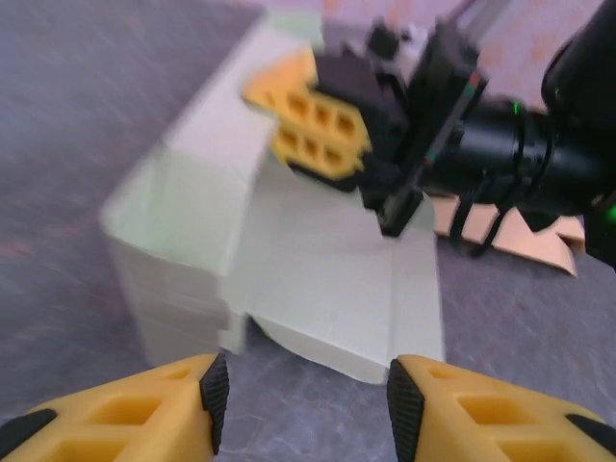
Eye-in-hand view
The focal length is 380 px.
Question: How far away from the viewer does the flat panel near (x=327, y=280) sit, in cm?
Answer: 27.4 centimeters

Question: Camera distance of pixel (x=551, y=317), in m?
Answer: 0.359 meters

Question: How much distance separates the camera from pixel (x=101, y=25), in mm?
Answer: 337 millimeters

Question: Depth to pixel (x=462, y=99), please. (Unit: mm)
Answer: 156 millimeters

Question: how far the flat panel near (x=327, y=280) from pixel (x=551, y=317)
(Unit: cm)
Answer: 24.0 centimeters

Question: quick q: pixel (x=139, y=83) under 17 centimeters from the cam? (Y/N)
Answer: N

